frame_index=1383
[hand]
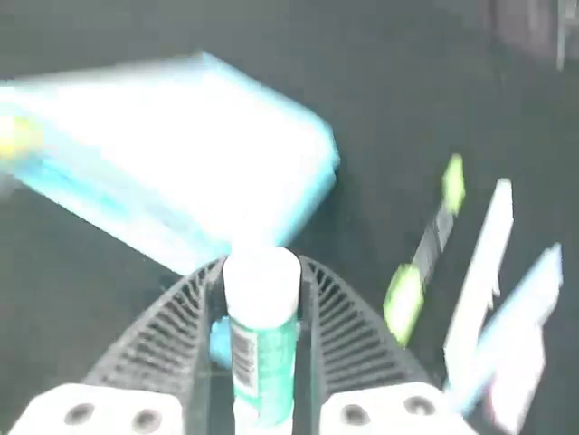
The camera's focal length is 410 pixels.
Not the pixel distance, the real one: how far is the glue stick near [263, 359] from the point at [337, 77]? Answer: 28.3 centimeters
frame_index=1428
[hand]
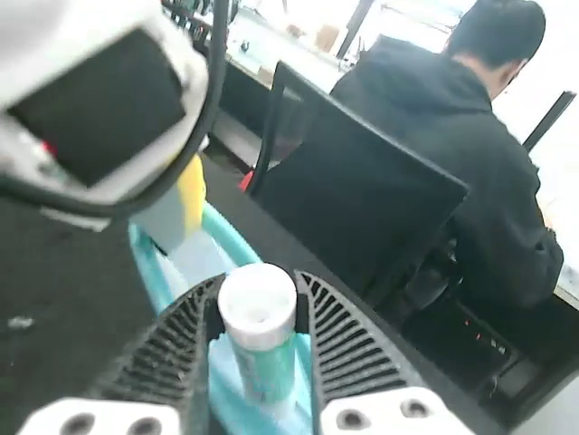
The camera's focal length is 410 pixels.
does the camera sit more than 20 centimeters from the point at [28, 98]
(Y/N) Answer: N
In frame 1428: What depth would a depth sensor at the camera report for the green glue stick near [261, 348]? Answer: 12.5 centimeters
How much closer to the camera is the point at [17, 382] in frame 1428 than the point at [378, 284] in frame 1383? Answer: 9.0 centimeters
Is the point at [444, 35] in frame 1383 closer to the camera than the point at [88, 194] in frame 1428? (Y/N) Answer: N
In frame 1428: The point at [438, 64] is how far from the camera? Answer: 76.1 centimeters
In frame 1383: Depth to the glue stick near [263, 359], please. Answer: 13.2 centimeters
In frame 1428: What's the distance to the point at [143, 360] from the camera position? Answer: 9.0 centimeters
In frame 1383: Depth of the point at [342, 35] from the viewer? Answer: 36.8 centimeters
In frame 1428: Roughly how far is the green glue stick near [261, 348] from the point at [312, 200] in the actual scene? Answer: 67.0 centimeters
